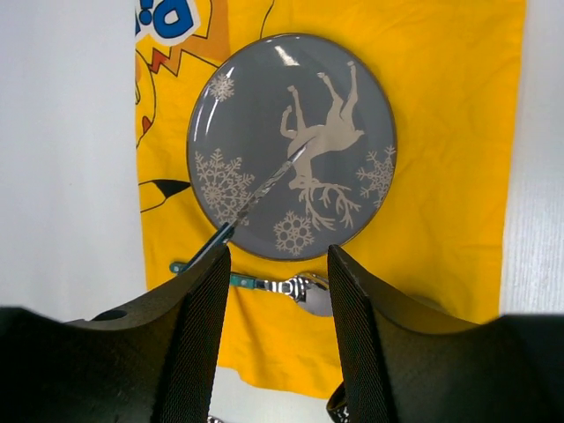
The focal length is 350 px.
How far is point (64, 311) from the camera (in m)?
0.499
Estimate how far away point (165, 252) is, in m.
0.410
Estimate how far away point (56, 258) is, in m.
0.494
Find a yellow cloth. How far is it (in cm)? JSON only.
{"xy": [443, 57], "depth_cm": 27.8}
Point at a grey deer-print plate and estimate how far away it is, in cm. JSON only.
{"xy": [293, 88], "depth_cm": 32.9}
